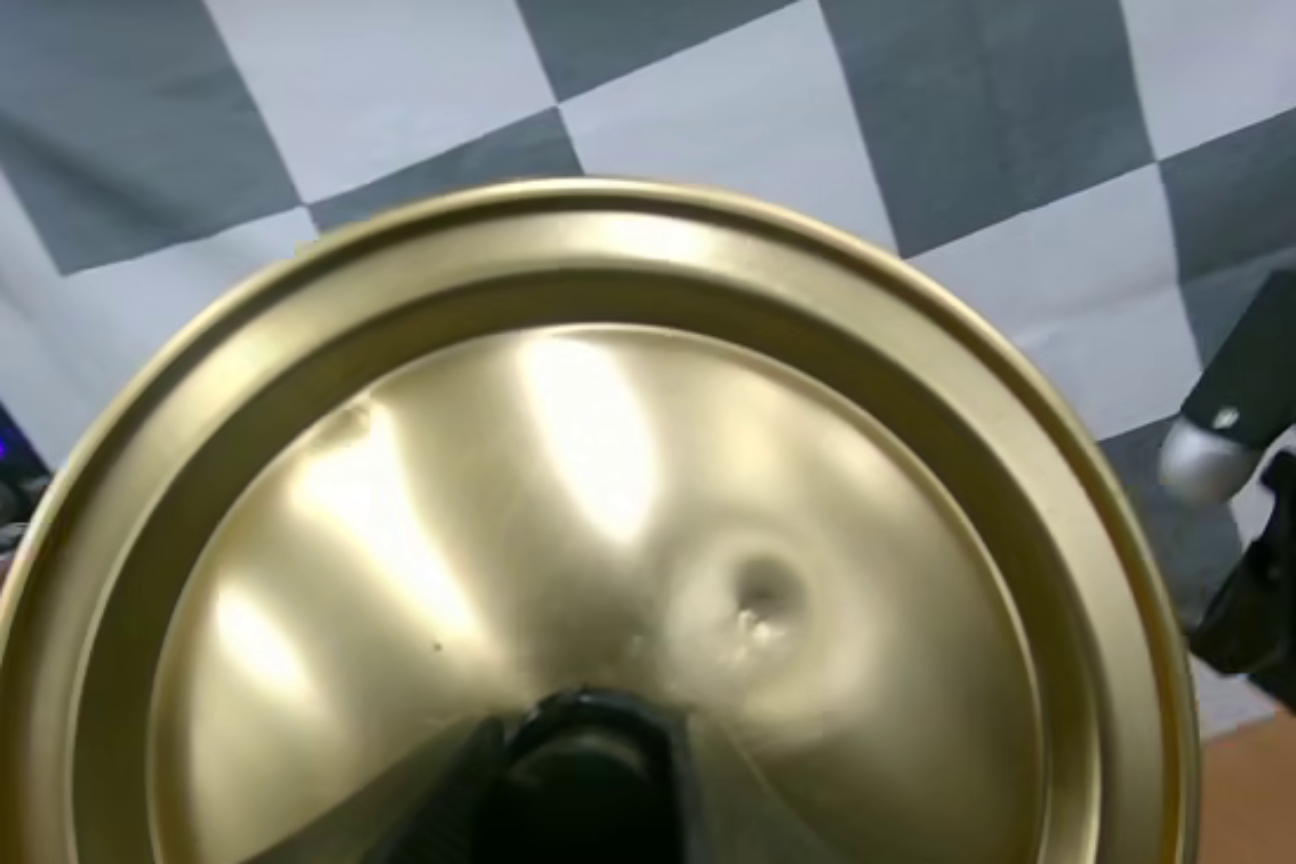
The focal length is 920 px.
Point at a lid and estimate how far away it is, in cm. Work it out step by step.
Pixel: (538, 439)
Edge pixels: (27, 543), (1182, 646)
Size in the image = √((1182 - 27)² + (646 - 543)²) = 1160 px
Physical size ≈ 17.9 cm
Distance from the camera = focal length × physical size / size in the image = 920 × 17.9 / 1160 = 14.2 cm
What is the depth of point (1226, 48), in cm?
50.9
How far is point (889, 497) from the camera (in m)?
0.15
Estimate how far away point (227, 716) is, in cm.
15.0
